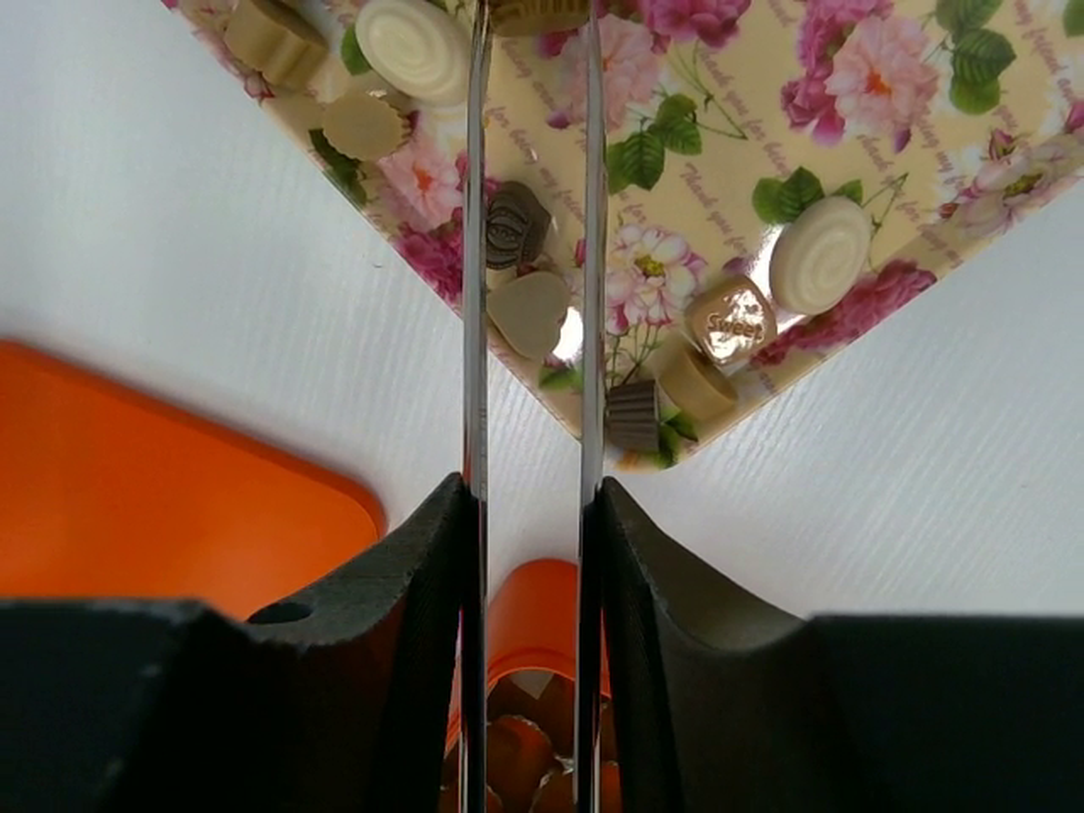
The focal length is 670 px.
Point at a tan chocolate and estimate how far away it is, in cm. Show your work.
Pixel: (732, 317)
Opposite edges: (696, 343), (767, 299)
Size in the image = sqrt((767 - 696)^2 + (343 - 299)^2) = 84 px
Physical size ≈ 2.6 cm
Depth = focal length * physical size / size in the image = 670 * 2.6 / 84 = 20.7 cm
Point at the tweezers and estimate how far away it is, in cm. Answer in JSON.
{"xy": [476, 749], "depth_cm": 11.6}
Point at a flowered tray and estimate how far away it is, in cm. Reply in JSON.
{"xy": [935, 110], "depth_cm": 19.8}
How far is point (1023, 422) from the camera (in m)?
0.235
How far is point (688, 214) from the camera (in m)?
0.215
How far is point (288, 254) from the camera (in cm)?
23.6
